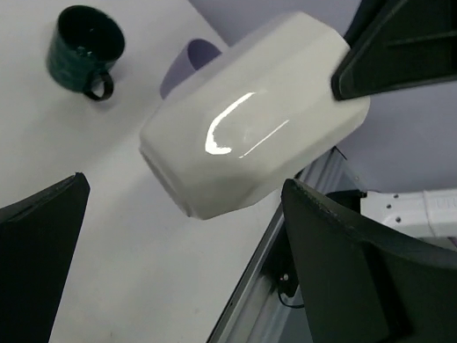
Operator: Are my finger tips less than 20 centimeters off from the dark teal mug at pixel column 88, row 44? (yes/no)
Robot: no
